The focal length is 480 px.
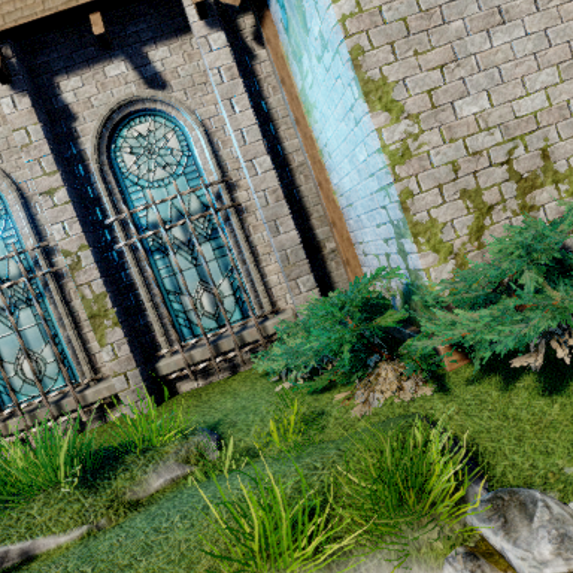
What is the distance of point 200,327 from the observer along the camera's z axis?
24.6ft

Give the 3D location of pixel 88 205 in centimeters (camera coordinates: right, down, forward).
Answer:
(-310, -129, 752)

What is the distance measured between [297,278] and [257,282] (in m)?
0.70

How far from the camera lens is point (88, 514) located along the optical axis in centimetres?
441

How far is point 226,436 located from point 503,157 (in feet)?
14.2

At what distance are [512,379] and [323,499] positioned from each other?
211 cm

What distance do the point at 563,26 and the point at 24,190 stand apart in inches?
295

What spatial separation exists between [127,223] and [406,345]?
15.7ft

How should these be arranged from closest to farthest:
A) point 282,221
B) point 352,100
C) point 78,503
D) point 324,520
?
point 324,520 → point 78,503 → point 352,100 → point 282,221

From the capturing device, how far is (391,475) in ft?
11.0

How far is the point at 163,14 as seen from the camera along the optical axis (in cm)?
742

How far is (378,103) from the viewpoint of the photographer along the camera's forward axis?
188 inches

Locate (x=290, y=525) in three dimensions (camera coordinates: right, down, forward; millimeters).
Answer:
(29, 1635, 3313)

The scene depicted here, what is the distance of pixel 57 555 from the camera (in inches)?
160

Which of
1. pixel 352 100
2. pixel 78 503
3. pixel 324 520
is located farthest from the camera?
pixel 352 100

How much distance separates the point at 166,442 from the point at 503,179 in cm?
458

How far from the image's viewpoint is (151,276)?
743cm

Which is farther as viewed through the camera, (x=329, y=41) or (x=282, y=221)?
(x=282, y=221)

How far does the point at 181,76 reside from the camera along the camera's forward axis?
7497 mm

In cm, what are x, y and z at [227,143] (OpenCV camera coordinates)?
(-94, -230, 762)

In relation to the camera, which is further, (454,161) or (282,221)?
(282,221)

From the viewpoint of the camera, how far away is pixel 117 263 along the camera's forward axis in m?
7.62

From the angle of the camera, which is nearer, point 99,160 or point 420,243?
point 420,243
